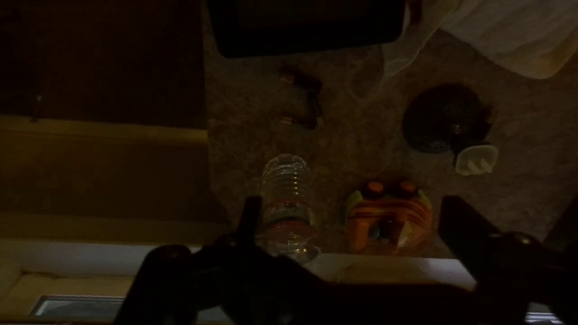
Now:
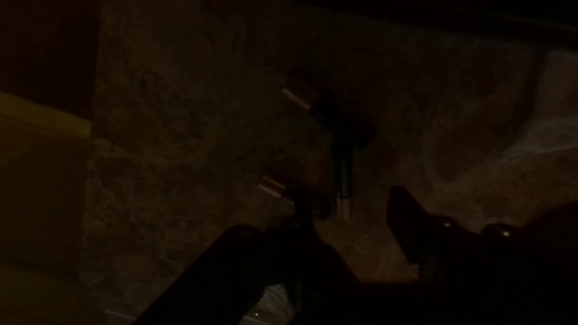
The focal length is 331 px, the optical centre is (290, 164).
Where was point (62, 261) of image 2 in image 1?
[177, 212]
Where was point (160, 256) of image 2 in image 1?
[246, 168]
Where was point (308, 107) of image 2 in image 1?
[291, 82]
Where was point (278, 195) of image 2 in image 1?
[290, 123]
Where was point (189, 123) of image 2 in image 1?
[246, 102]
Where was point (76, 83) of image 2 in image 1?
[134, 100]
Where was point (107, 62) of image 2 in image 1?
[208, 86]
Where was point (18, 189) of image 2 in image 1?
[130, 180]
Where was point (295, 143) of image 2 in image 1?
[292, 98]
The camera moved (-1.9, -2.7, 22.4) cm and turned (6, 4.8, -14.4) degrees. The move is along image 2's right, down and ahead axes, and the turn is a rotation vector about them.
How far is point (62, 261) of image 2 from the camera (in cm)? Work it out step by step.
Same point in image 1: (177, 212)
Lens distortion: small
With the camera's turn undone = (177, 212) rotated by (-6, -4.8, 14.4) degrees = (130, 215)
Parallax in x = 130 - 62 = 68 px
Pixels from centre = 130 - 290 = -160 px
Depth = (focal length × move right - pixels from centre × move ahead) / parallax = (331 × (-1.9) - (-160) × 22.4) / 68 = (-628.9 - (-3584)) / 68 = 2955.1 / 68 = 43.5 cm
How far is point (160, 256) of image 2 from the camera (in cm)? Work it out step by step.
Same point in image 1: (246, 168)
Lens distortion: small
With the camera's turn undone = (246, 168) rotated by (-6, -4.8, 14.4) degrees = (213, 188)
Parallax in y = 188 - 256 = -68 px
Pixels from centre = 188 - 164 = 24 px
Depth = (focal length × move down - pixels from centre × move ahead) / parallax = (331 × (-2.7) - 24 × 22.4) / (-68) = (-893.7 - 537.6) / (-68) = -1431.3 / (-68) = 21.0 cm
